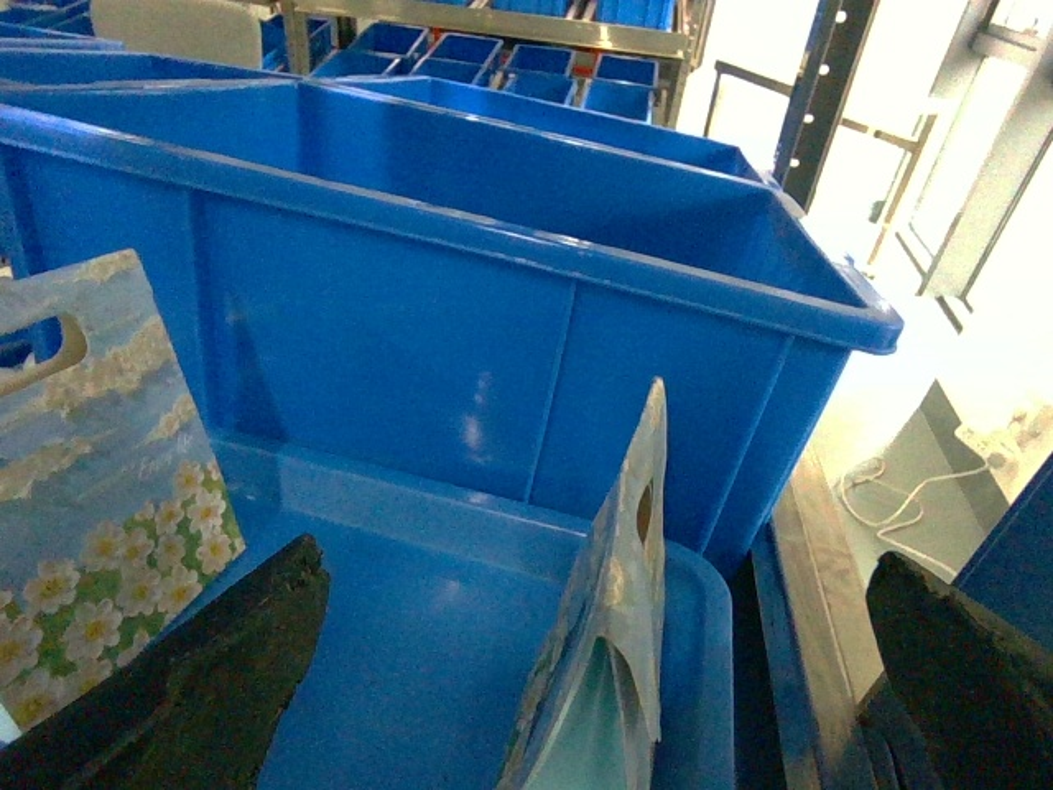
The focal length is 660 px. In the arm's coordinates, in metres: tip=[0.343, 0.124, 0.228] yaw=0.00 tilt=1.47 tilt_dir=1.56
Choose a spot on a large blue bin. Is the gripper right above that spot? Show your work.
Large blue bin: pixel (520, 311)
Where the gripper would land: (562, 763)
Offset right in the image ≈ -0.016 m
Offset up in the image ≈ 0.206 m
Image right, in the arm's axes = (cos(yaw), sin(yaw)) = (cos(0.00), sin(0.00)) = (1.000, 0.000)
Image up, in the arm's axes = (-sin(yaw), cos(yaw)) = (0.000, 1.000)
Move = offset right * image right + offset up * image up = -0.016 * (1.000, 0.000) + 0.206 * (0.000, 1.000) = (-0.016, 0.206) m
Goal = tip + move = (0.343, 0.124) + (-0.016, 0.206) = (0.327, 0.330) m
Length of the move = sqrt((-0.016)^2 + 0.206^2) = 0.207 m
Lined up (within 0.02 m)? 0.207 >= 0.02, so no
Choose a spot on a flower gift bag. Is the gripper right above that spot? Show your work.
Flower gift bag: pixel (119, 525)
Where the gripper would land: (562, 763)
Offset right in the image ≈ -0.168 m
Offset up in the image ≈ 0.112 m
Image right, in the arm's axes = (cos(yaw), sin(yaw)) = (cos(0.00), sin(0.00)) = (1.000, 0.000)
Image up, in the arm's axes = (-sin(yaw), cos(yaw)) = (0.000, 1.000)
Move = offset right * image right + offset up * image up = -0.168 * (1.000, 0.000) + 0.112 * (0.000, 1.000) = (-0.168, 0.112) m
Goal = tip + move = (0.343, 0.124) + (-0.168, 0.112) = (0.175, 0.236) m
Length of the move = sqrt((-0.168)^2 + 0.112^2) = 0.202 m
Lined up (within 0.02 m)? 0.202 >= 0.02, so no
